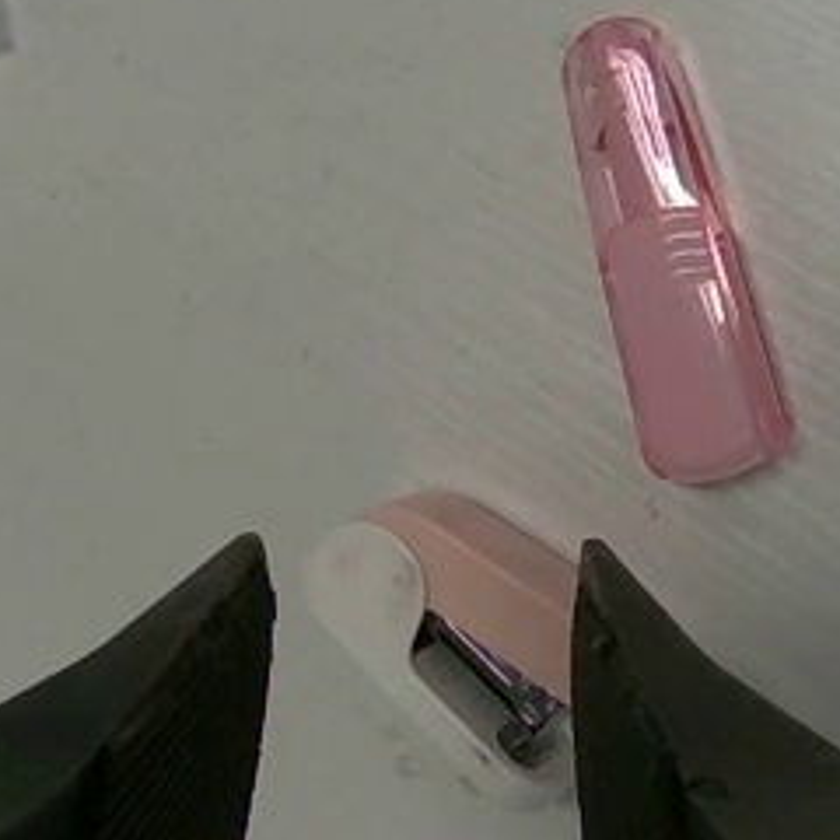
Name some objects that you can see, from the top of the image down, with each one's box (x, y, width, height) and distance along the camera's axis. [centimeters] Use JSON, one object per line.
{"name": "pink tape dispenser", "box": [564, 18, 230, 465], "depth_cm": 24.3}
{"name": "pink tape dispenser", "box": [304, 490, 270, 318], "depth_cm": 25.7}

